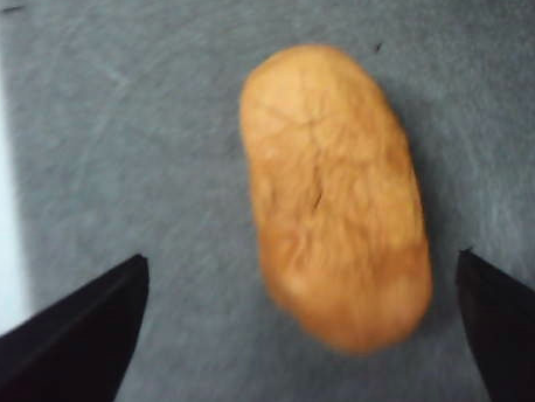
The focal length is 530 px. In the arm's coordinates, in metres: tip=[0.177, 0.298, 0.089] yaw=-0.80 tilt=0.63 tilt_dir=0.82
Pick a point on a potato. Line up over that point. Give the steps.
Potato: pixel (333, 194)
Where the gripper would land: (307, 272)
Offset right in the picture ≈ 0.007 m
Offset up in the picture ≈ 0.021 m
Picture right, in the arm's axes = (cos(yaw), sin(yaw)) = (cos(-0.80), sin(-0.80)) = (0.697, -0.717)
Picture up, in the arm's axes = (-sin(yaw), cos(yaw)) = (0.717, 0.697)
Move = offset right × picture right + offset up × picture up = 0.007 × (0.697, -0.717) + 0.021 × (0.717, 0.697) = (0.020, 0.010) m
Goal = tip + move = (0.177, 0.298) + (0.020, 0.010) = (0.197, 0.308) m
Distance to move = √(0.020² + 0.010²) = 0.022 m
Lined up before moving (within 0.02 m)? 0.022 ≥ 0.02, so no
